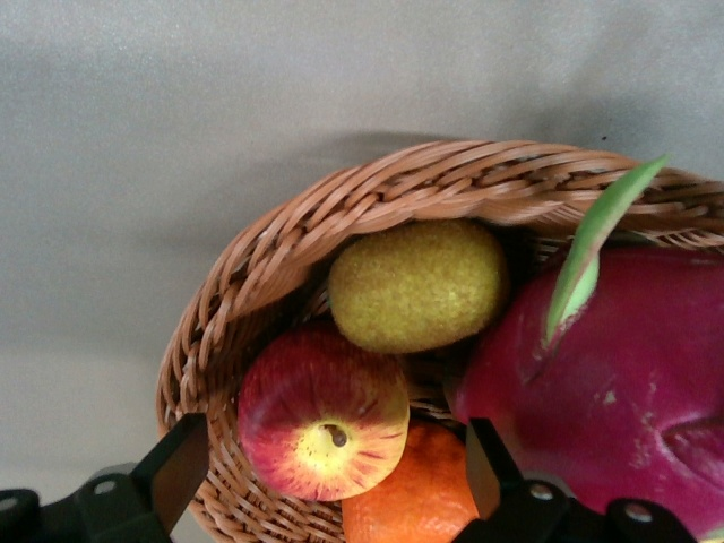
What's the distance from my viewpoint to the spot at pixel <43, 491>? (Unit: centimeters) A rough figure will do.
27 cm

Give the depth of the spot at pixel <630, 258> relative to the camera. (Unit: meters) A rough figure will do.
0.13 m

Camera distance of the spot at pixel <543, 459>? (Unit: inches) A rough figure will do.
5 in

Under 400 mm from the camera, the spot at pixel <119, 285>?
yes

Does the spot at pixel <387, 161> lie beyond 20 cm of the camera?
no

